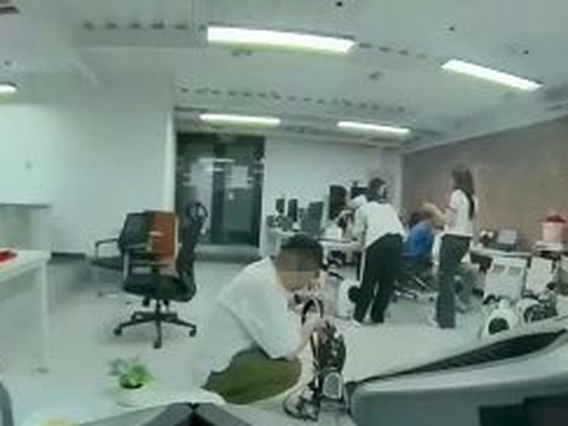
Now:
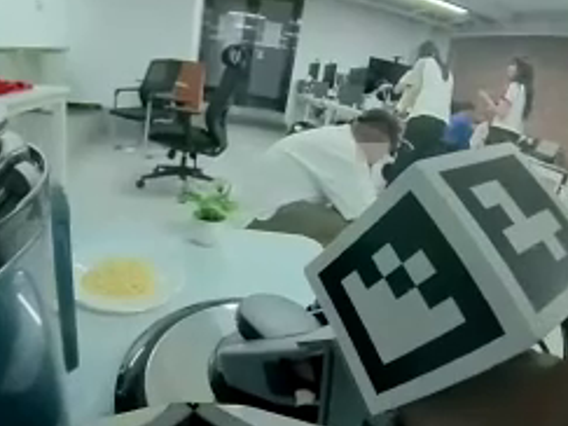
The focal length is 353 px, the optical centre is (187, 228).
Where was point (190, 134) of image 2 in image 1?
[161, 284]
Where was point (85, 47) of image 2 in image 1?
[69, 202]
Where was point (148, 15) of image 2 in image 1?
[125, 171]
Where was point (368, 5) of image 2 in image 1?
[321, 140]
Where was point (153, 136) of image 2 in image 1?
[127, 288]
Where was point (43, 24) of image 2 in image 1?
[31, 182]
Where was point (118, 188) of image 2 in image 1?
[98, 337]
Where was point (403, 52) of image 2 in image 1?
[360, 176]
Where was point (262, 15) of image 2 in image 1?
[230, 158]
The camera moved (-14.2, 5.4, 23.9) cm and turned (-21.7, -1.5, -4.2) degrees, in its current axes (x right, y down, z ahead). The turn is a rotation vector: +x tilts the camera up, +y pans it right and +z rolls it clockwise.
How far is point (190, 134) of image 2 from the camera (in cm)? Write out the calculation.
Match in image 1: (161, 284)
Lens distortion: small
Without the rotation = (161, 284) rotated by (21.7, 1.5, 4.2) degrees = (171, 147)
Parallax in x = 171 − 190 = -19 px
Pixels from centre = 171 − 187 = -16 px
Depth = (focal length × move right − pixels from centre × move ahead) / parallax = (353 × (-14.2) − (-16) × 23.9) / (-19) = (-5012.6 − (-382.4)) / (-19) = -4630.2 / (-19) = 243.7 cm
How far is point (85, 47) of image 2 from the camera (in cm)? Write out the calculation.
Match in image 1: (69, 202)
Lens distortion: too large to triangulate
Estimated depth ≈ 385.6 cm
